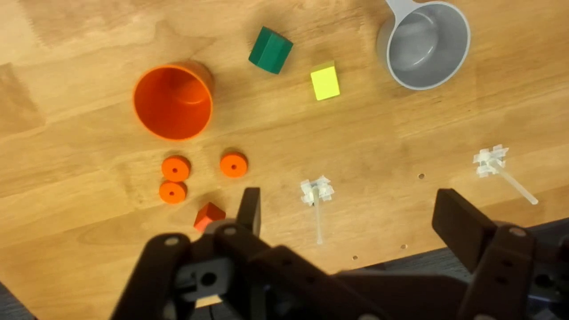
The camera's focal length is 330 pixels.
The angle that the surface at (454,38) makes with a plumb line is 5°.
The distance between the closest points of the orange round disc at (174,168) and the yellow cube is 189 mm.
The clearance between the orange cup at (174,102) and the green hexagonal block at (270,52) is 43 mm.
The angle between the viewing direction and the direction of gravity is 27°.
